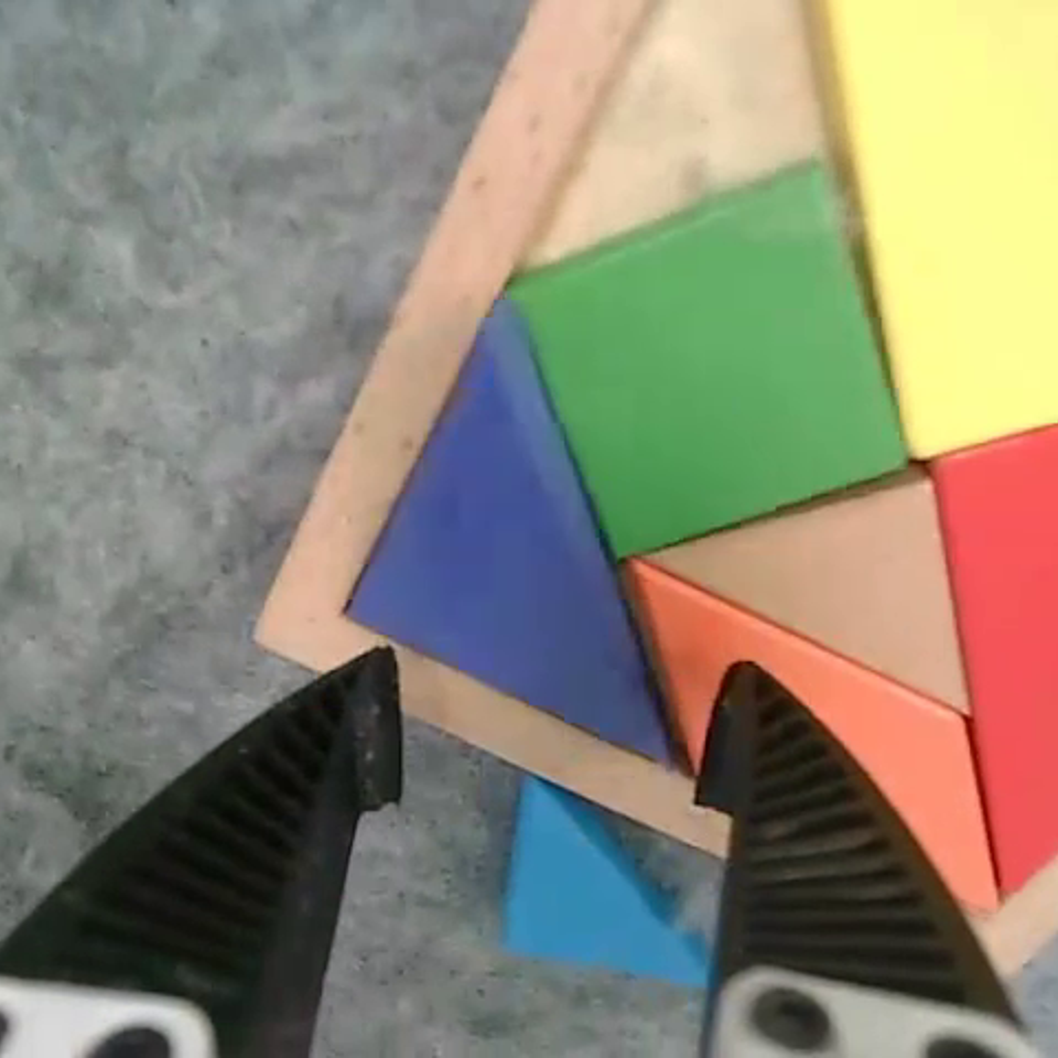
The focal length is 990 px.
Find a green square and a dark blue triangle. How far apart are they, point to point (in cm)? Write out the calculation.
Green square: pixel (710, 362), depth ≈ 11.7 cm
Dark blue triangle: pixel (490, 541), depth ≈ 13.0 cm
Gap in the image plane ≈ 3.3 cm
Depth gap = 13.0 − 11.7 = 1.3 cm
Straight-line distance = √(gap in the image plane² + depth gap²) = √(3.3² + 1.3²) = 3.5 cm
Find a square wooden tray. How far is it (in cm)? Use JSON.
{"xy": [415, 419], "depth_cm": 12.4}
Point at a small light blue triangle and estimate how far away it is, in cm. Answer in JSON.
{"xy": [589, 891], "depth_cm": 15.7}
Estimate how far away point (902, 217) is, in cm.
10.8
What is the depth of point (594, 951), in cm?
16.1
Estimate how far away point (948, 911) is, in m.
0.086
